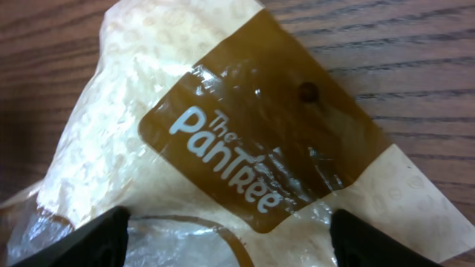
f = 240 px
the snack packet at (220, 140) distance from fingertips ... 3 cm
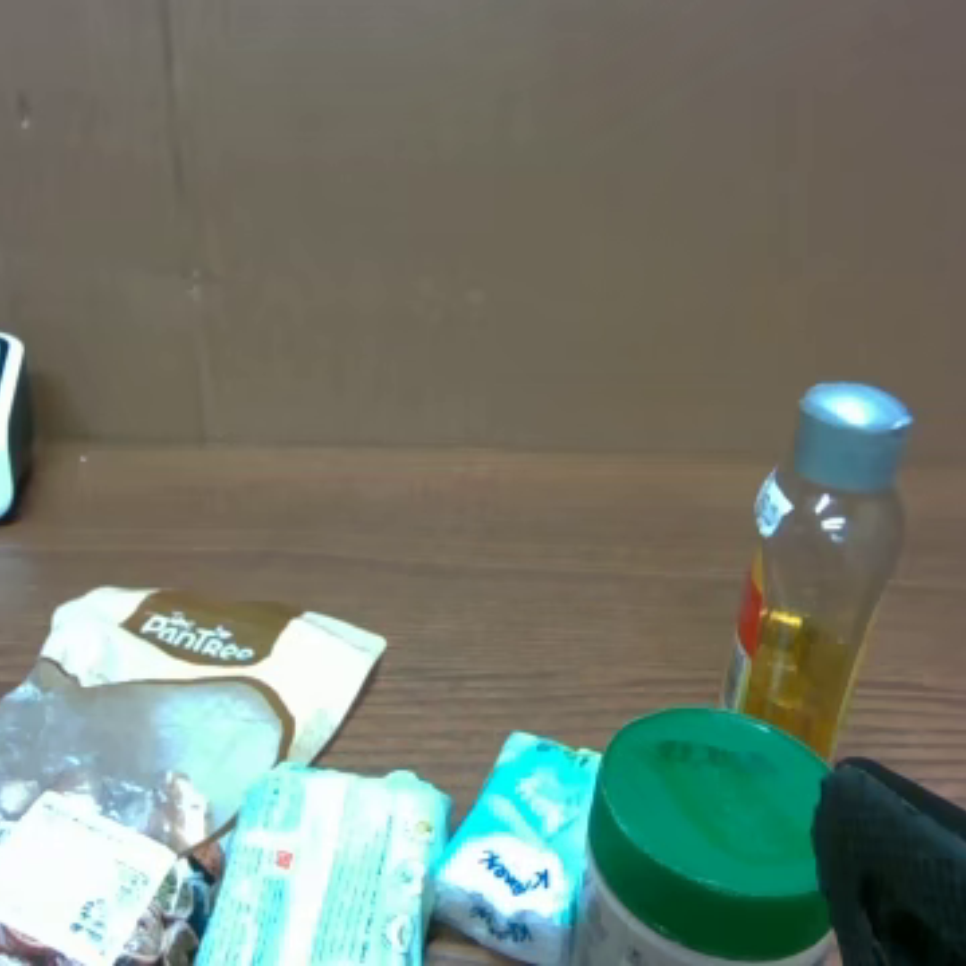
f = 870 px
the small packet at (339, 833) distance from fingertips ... 20 cm
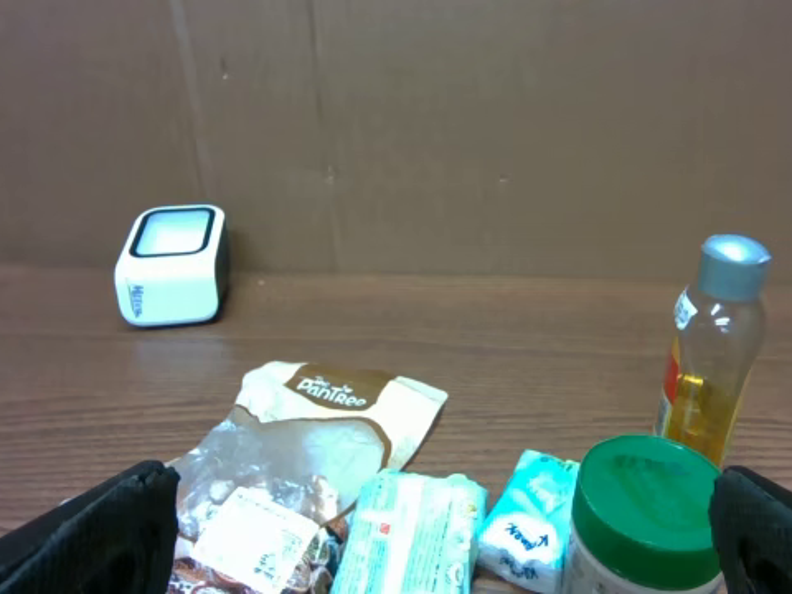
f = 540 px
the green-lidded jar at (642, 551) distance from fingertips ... 14 cm
